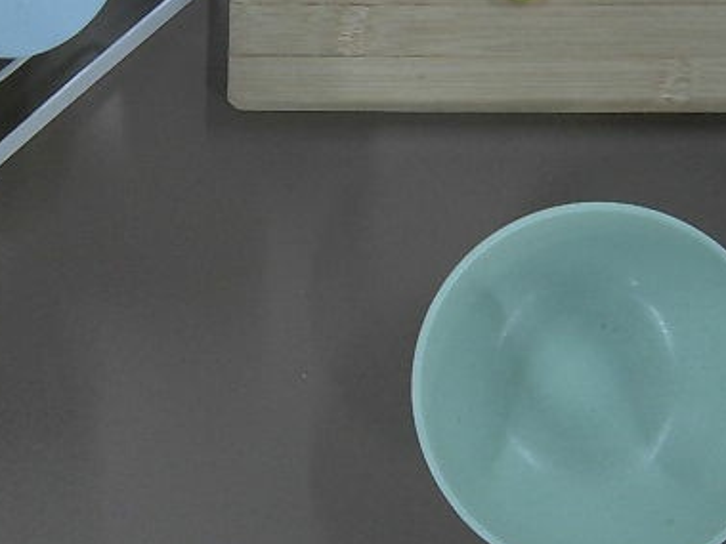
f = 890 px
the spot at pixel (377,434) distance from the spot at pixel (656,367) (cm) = 12.1
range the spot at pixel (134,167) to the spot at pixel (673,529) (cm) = 27.0
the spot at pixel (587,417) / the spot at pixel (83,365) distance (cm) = 22.0
